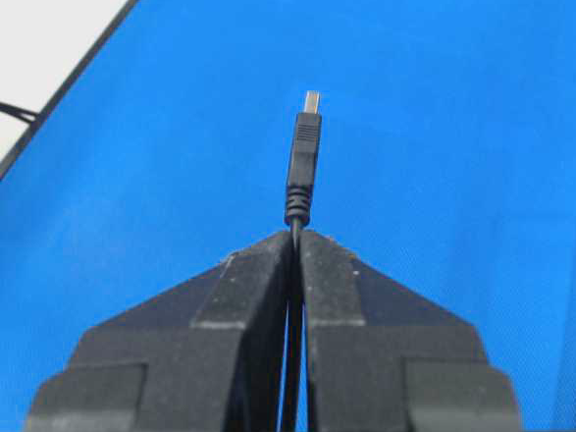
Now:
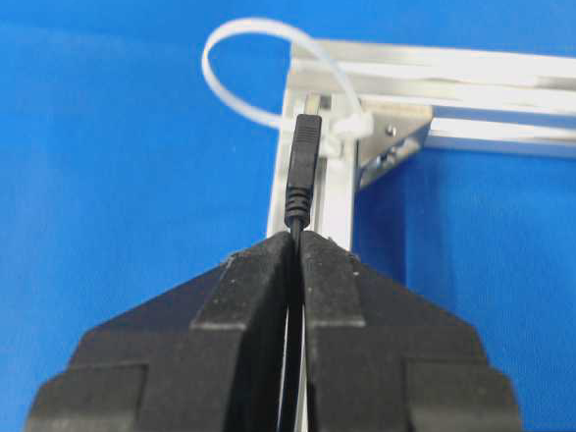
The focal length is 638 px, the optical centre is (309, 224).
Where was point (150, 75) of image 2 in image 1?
[489, 90]
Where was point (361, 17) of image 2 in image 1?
out of view
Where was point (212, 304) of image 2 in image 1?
on the gripper
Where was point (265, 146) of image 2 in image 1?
out of view
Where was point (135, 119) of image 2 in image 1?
[478, 126]
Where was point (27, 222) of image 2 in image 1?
[388, 196]
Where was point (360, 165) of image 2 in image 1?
out of view
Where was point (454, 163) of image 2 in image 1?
out of view
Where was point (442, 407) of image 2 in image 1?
on the gripper
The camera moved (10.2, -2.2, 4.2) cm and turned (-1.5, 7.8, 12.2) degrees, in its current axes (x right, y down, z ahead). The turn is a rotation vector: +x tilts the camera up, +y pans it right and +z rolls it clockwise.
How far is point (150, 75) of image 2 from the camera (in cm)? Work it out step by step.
Same point in image 1: (489, 90)
Lens distortion: small
With the camera's turn undone = (489, 90) rotated by (1.5, -7.8, -12.2) degrees = (366, 51)
Shift in x = 366 - 150 = 216 px
Pixels from centre = 366 - 309 = 57 px
Depth = (focal length * move right - pixels from centre * move ahead) / shift = (638 * 10.2 - 57 * 4.2) / 216 = (6507.6 - 239.4) / 216 = 6268.2 / 216 = 29.0 cm
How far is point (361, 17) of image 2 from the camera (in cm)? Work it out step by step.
Same point in image 1: out of view, so can't triangulate
Depth ≈ 31.2 cm
